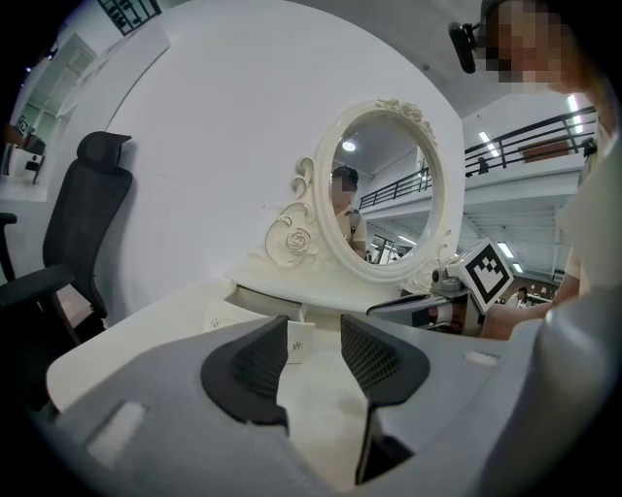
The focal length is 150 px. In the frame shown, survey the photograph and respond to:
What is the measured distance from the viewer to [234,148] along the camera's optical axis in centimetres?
37.7

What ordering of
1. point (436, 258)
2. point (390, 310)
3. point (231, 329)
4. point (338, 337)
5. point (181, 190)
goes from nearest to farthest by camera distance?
point (231, 329), point (390, 310), point (338, 337), point (181, 190), point (436, 258)

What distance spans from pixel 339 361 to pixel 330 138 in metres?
0.555

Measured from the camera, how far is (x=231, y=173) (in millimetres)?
385

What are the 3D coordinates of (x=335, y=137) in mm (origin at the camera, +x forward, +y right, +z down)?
(372, 66, -322)

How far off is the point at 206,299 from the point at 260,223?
0.245 meters

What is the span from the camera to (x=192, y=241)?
38.3 cm

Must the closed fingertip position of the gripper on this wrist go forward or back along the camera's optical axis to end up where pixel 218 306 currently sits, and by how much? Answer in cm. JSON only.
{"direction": "forward", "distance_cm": 7.8}

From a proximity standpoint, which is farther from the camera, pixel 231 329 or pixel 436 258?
pixel 436 258

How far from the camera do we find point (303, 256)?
1.309ft

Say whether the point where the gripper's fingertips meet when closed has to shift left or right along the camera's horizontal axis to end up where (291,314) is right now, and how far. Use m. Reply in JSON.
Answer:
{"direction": "left", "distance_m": 0.056}

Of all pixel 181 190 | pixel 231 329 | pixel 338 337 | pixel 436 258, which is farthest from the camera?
pixel 436 258

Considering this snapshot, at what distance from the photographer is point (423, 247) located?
0.470 metres

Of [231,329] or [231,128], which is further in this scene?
[231,128]

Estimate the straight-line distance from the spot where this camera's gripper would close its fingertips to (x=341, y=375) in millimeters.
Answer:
199

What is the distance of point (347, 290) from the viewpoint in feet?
1.395

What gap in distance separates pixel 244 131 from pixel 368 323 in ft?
1.870

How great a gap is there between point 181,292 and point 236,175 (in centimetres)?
35.1

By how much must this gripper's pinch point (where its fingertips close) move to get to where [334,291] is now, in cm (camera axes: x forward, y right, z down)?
(30.5, 5.5, 7.9)

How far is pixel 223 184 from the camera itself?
38.4cm

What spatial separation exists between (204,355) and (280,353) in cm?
5.3

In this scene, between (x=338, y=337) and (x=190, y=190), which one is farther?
(x=190, y=190)

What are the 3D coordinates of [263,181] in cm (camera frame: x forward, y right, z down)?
(40.2, -14.6, -19.4)

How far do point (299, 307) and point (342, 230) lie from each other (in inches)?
9.89

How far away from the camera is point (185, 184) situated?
1.190 ft

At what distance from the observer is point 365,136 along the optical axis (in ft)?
1.400

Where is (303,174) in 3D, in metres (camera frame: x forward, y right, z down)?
(0.392, -0.027, -0.206)
